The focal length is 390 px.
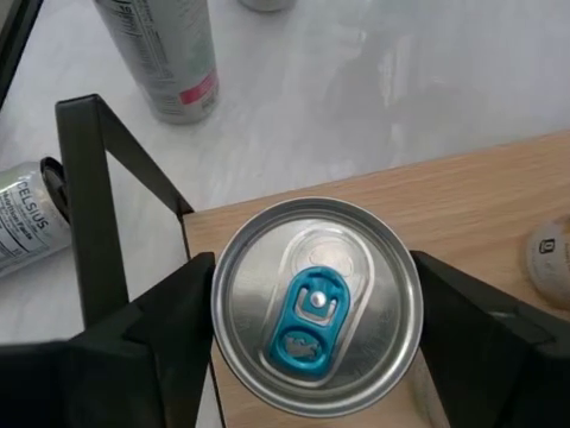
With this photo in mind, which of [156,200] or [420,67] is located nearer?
[156,200]

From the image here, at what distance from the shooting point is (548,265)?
215 mm

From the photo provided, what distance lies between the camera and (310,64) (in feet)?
1.02

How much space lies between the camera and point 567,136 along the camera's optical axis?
264 mm

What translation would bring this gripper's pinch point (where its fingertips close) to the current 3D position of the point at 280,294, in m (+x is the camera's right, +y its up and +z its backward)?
(-0.009, -0.003, 0.014)

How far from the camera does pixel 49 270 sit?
0.26 meters

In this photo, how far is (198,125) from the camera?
290 millimetres

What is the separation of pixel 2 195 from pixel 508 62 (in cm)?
38.6

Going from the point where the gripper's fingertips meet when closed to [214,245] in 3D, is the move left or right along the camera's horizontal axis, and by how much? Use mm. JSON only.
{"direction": "left", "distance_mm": 50}

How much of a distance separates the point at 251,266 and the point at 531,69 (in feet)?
1.14

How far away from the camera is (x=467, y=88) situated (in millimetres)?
319

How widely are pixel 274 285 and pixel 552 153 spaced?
252 mm

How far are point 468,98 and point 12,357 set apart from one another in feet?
1.15

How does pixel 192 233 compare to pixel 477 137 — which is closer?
pixel 192 233

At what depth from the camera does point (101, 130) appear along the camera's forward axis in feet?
0.34

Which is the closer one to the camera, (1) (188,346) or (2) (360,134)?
(1) (188,346)

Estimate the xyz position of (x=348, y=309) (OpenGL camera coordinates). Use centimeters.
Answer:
(1.6, -2.4, -9.6)

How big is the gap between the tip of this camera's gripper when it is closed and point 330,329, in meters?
0.02

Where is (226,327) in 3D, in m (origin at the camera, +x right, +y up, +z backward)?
(-0.014, -0.027, -0.091)

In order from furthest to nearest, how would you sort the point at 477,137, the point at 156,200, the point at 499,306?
the point at 477,137 > the point at 156,200 > the point at 499,306

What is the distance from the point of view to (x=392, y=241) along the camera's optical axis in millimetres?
98

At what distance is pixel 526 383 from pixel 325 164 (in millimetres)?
239

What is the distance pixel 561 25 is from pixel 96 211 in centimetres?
41.6

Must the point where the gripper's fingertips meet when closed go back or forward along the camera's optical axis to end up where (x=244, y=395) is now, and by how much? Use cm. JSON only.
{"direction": "forward", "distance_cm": 10.1}

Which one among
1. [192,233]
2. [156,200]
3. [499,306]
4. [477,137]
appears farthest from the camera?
[477,137]

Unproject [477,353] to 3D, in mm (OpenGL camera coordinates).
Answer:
(37, -27, -74)

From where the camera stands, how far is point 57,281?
0.841ft
